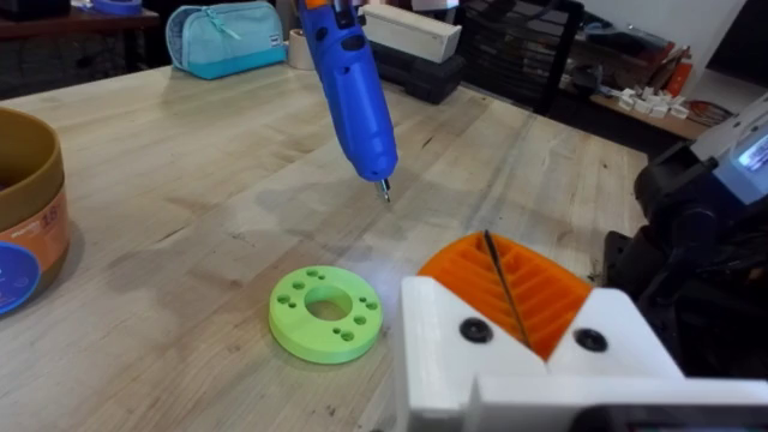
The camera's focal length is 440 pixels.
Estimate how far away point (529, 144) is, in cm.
71.4
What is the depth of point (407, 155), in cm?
59.7
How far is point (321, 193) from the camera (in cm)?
47.9
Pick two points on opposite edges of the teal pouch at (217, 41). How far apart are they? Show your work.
Actual span ~ 19.2 cm
Edges: (168, 45), (282, 36)
Apparent span = sqrt((282 - 168)**2 + (45 - 36)**2) = 114 px
